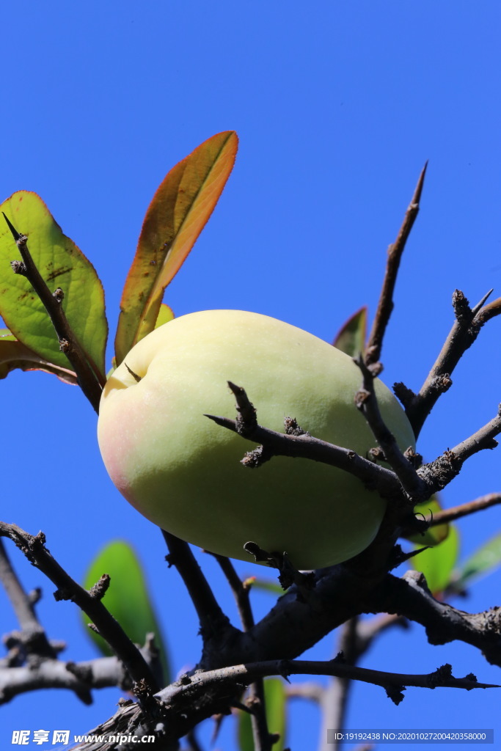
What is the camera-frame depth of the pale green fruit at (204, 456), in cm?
90.4
